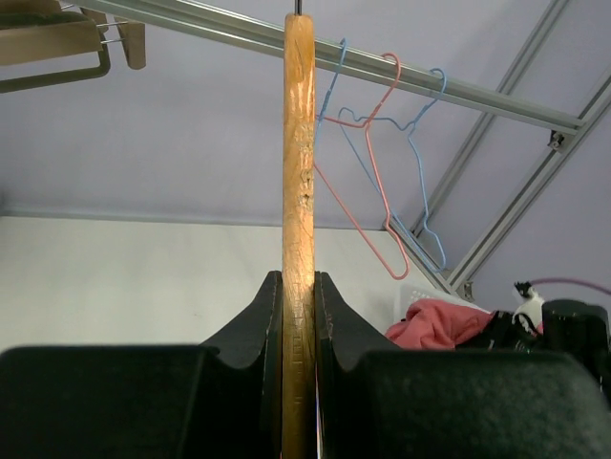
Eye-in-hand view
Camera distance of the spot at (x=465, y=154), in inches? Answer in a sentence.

The z-distance from the camera to the spot at (x=465, y=154) is 42.8 inches.

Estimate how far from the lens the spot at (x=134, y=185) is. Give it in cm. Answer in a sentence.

The spot at (x=134, y=185) is at a depth of 81.7 centimetres.

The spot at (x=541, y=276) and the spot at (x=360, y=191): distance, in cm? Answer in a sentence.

The distance of the spot at (x=541, y=276) from the spot at (x=360, y=191) is about 49.9 centimetres.

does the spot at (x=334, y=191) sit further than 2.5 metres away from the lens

nope

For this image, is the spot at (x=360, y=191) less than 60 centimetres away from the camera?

nope

